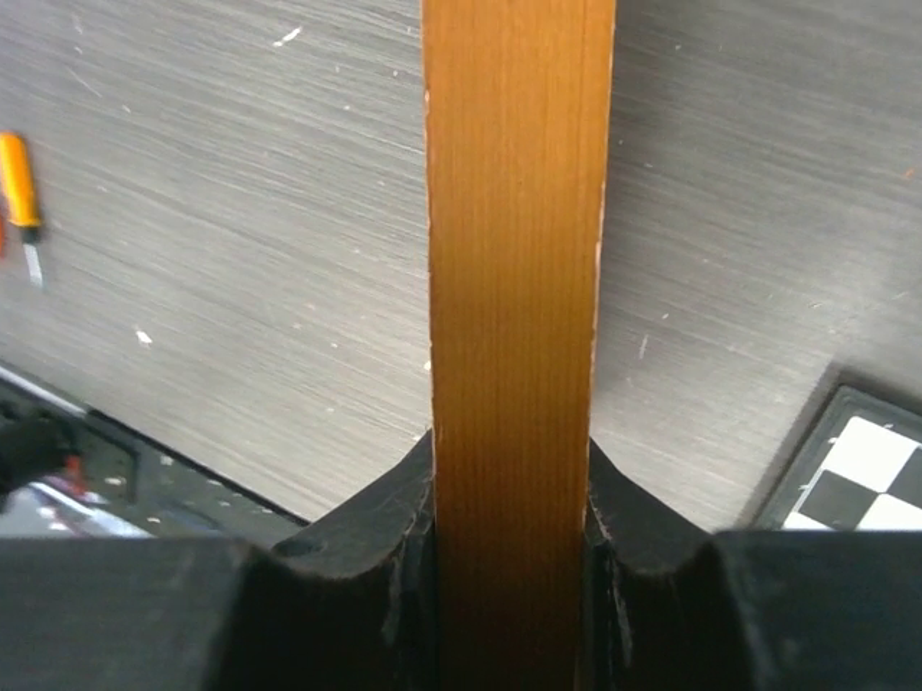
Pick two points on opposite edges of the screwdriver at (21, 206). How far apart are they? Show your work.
True size ≈ 13.4 cm
Opposite edges: (6, 133), (38, 286)
Apparent size = √((38 − 6)² + (286 − 133)²) = 156 px
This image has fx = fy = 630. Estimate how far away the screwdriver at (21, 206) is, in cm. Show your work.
Depth = focal length × true size ÷ apparent size = 630 × 13.4 ÷ 156 = 54.1 cm
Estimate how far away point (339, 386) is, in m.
0.489
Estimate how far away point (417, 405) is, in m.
0.470
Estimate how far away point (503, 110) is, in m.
0.070
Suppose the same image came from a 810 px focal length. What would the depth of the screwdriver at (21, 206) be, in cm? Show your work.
Depth = focal length × true size ÷ apparent size = 810 × 13.4 ÷ 156 = 69.6 cm
